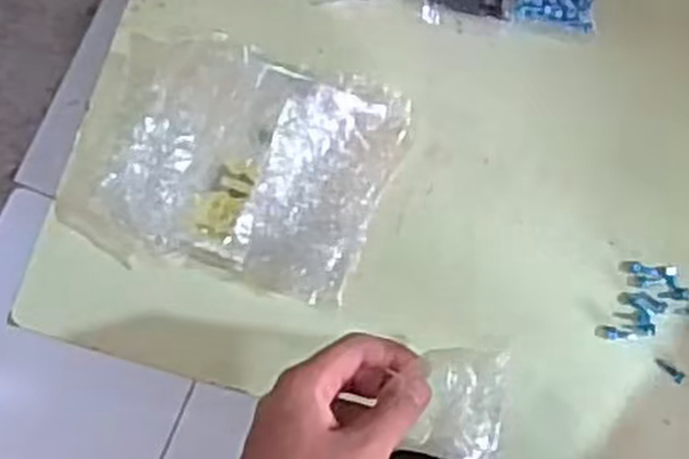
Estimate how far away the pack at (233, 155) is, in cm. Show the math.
Edges: (89, 106), (384, 200)
Actual size ≈ 22.6 cm
Size in the image = √((384 - 89)² + (200 - 106)²) = 310 px
Focal length ≈ 920 px
Depth = focal length × actual size / size in the image = 920 × 22.6 / 310 = 67.1 cm
